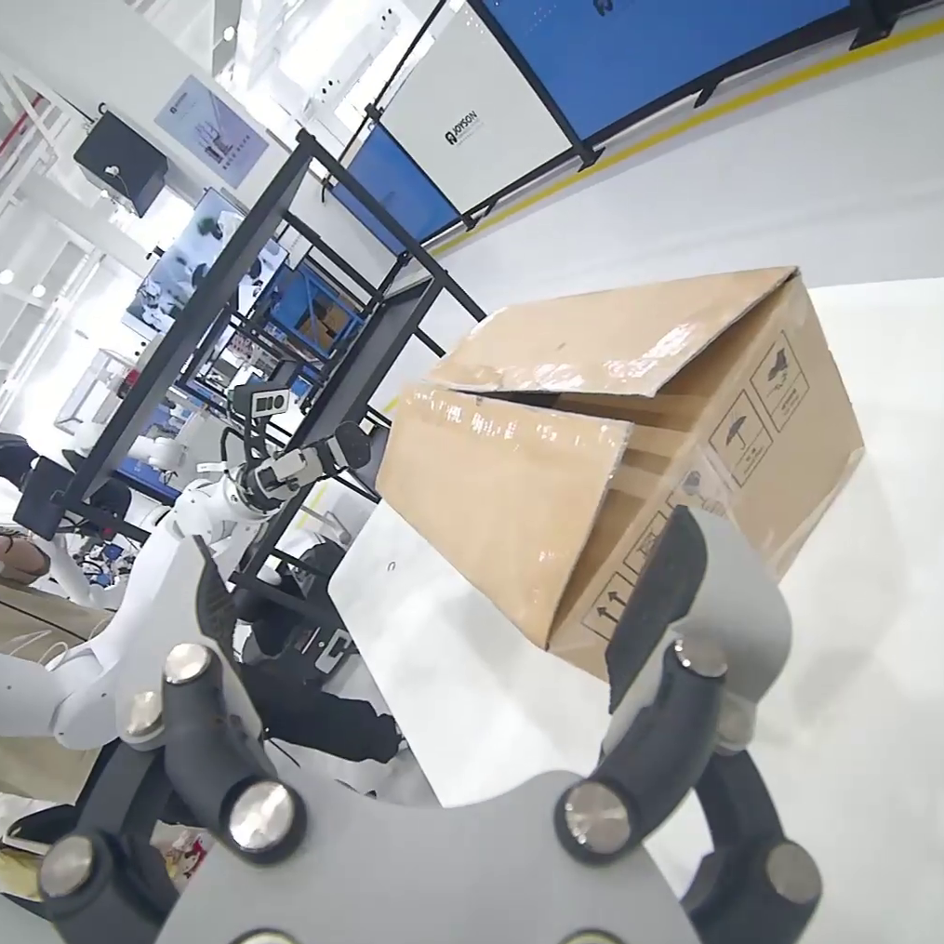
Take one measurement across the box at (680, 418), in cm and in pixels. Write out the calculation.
Actual size ≈ 27.2 cm
Endpoints: (444, 555), (823, 336)
Apparent size = √((823 - 444)² + (555 - 336)²) = 438 px
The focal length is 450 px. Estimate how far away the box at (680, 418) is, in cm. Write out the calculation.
Depth = focal length × actual size / apparent size = 450 × 27.2 / 438 = 27.9 cm
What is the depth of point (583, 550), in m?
0.238
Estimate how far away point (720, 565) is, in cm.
8.2
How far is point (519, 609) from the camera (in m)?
0.252
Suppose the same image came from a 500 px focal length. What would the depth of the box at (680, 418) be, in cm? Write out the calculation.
Depth = focal length × actual size / apparent size = 500 × 27.2 / 438 = 31.1 cm
